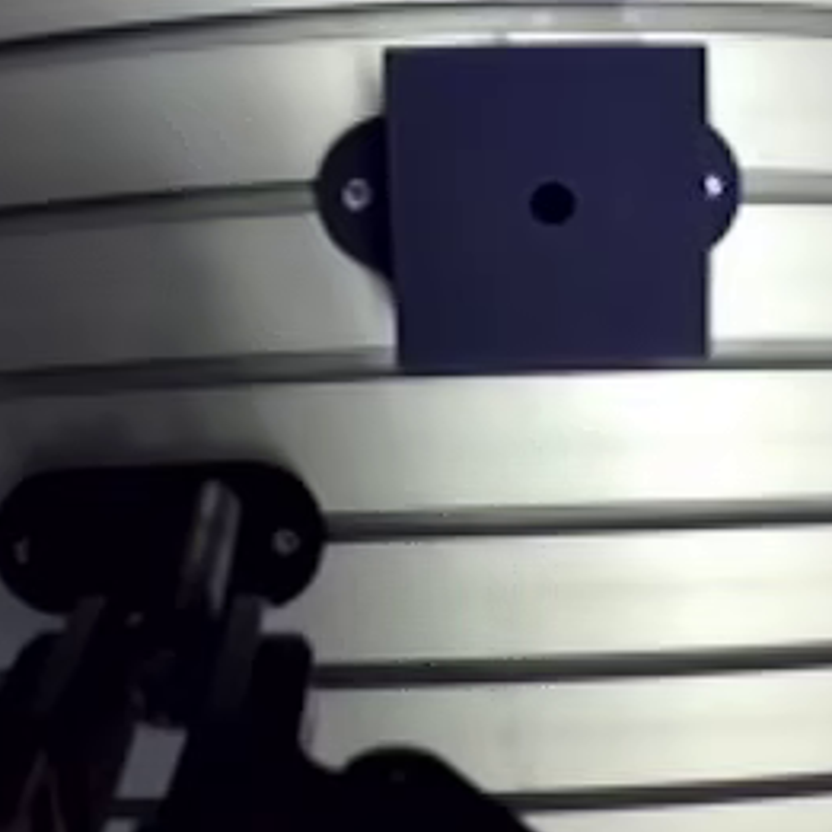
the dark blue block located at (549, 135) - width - 7.4cm
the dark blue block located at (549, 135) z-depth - 26.5cm
